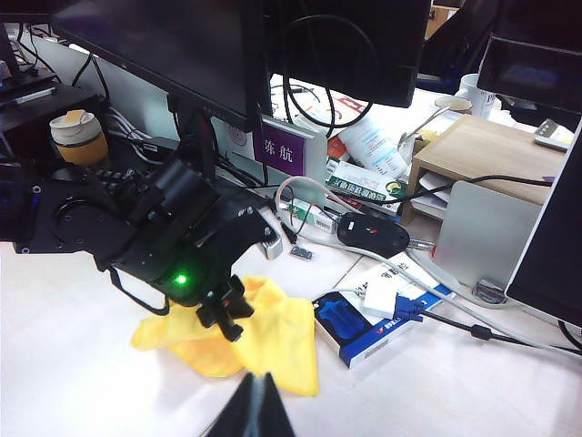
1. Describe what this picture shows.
A black robot arm with a green light reaches down to a yellow cloth on a cluttered white desk with monitors and cables.
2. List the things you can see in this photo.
There are monitors, a black robot arm, a yellow cloth, a blue and white box, a black computer mouse, cables, a cup and a small wooden shelf on a white desk.
3. So how far away from us is the rag at (274,338) in this picture, in centimeters? Tell me briefly.
50 centimeters or so.
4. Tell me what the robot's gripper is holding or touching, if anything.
The black gripper on the left is touching a yellow cloth on the desk.
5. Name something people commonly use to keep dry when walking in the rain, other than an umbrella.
A raincoat
